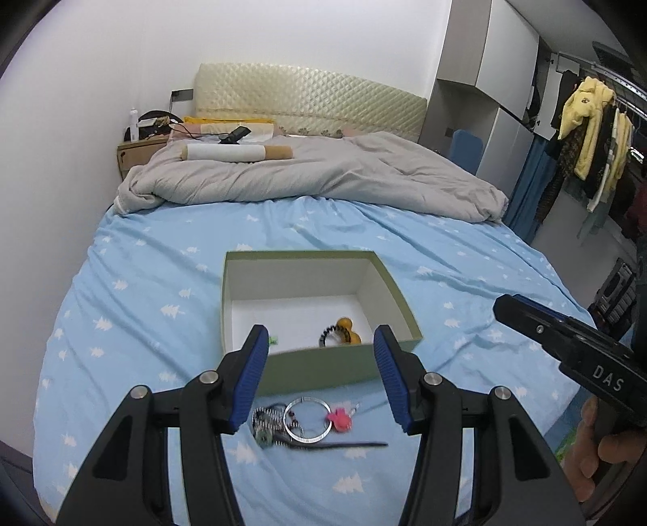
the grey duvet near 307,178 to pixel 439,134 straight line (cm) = 175
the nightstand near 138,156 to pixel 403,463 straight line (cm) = 171
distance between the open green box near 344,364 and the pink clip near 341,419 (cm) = 8
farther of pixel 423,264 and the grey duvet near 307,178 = grey duvet near 307,178
